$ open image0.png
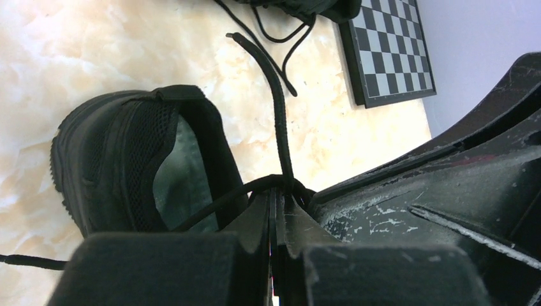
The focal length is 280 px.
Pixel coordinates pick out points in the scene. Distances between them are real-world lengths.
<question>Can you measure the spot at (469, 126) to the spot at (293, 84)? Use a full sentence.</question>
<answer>From the spot at (469, 126) to the spot at (293, 84) it is 24.3 centimetres.</answer>
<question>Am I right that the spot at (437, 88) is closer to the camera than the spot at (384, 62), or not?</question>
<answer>No</answer>
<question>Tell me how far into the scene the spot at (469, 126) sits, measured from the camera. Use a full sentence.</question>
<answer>The range from the camera to the spot at (469, 126) is 11.3 centimetres.</answer>
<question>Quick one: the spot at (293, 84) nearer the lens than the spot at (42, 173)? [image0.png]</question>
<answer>No</answer>
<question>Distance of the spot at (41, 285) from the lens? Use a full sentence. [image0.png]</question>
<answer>Measured from the camera, the spot at (41, 285) is 16.6 centimetres away.</answer>
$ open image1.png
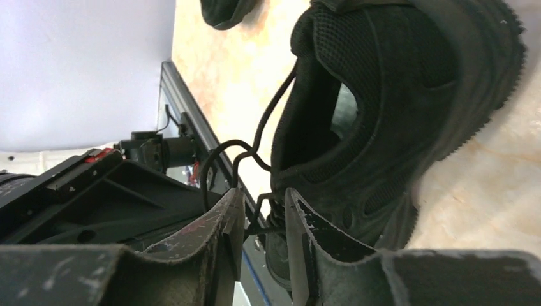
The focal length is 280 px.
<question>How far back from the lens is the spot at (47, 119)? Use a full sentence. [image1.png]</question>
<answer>The estimated depth of the spot at (47, 119) from the camera is 69.6 centimetres.</answer>
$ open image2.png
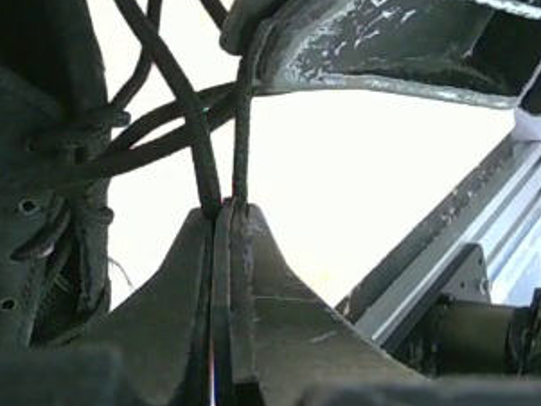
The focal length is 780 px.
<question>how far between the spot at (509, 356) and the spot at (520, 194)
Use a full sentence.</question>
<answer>The estimated distance from the spot at (520, 194) to the spot at (509, 356) is 26.3 centimetres.</answer>
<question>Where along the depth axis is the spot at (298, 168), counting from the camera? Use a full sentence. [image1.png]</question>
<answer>The z-distance from the camera to the spot at (298, 168) is 16.0 centimetres.</answer>
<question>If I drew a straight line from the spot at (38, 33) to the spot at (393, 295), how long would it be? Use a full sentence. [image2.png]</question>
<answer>The spot at (38, 33) and the spot at (393, 295) sit about 40.2 centimetres from each other.</answer>
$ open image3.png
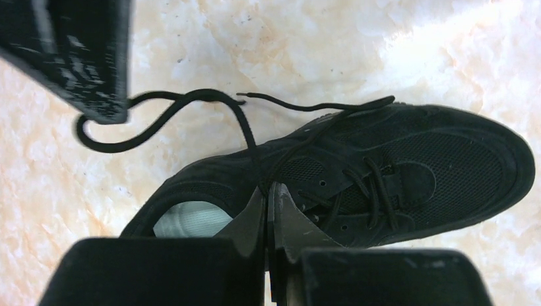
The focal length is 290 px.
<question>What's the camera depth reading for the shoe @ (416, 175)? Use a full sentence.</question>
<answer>Looking through the camera, the shoe @ (416, 175) is about 16.6 centimetres away.</answer>
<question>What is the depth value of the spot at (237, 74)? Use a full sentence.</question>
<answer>The spot at (237, 74) is at a depth of 27.3 centimetres.</answer>
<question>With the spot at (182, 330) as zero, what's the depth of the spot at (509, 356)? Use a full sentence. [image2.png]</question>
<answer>The spot at (509, 356) is farther from the camera than the spot at (182, 330) by 44.6 centimetres.</answer>
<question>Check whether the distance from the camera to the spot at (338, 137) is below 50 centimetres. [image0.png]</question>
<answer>Yes</answer>
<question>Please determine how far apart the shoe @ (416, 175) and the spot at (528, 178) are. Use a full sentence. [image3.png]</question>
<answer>From the shoe @ (416, 175) to the spot at (528, 178) it is 6.3 centimetres.</answer>
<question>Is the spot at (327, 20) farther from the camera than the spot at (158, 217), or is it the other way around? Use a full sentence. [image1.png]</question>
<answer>From the camera's viewpoint, the farther of the spot at (327, 20) and the spot at (158, 217) is the spot at (158, 217).</answer>
